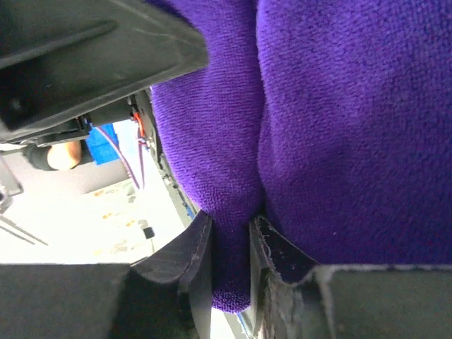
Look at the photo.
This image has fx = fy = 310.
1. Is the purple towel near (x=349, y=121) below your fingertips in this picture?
No.
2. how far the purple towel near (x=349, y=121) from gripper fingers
Around 75 millimeters, I'd say.
